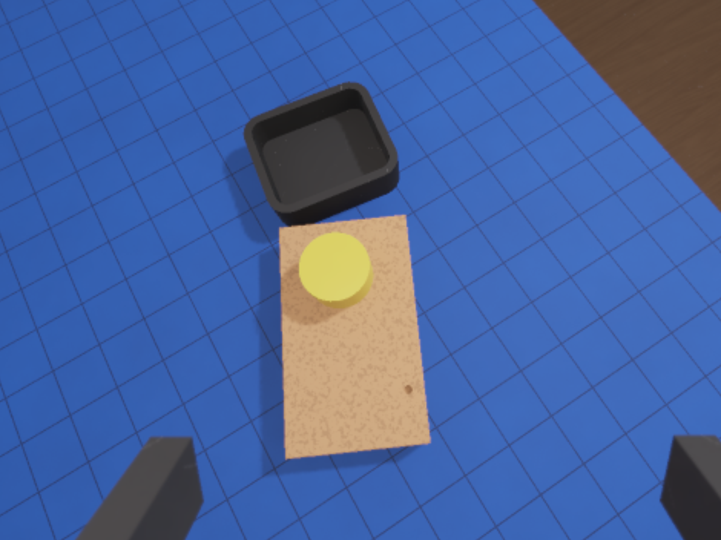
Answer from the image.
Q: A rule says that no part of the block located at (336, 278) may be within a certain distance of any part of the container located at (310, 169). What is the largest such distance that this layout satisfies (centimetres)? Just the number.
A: 0.7
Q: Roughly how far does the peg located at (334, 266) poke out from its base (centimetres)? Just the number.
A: 2.1
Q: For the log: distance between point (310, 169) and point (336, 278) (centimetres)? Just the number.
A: 9.3
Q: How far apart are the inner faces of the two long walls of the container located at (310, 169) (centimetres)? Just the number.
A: 5.8
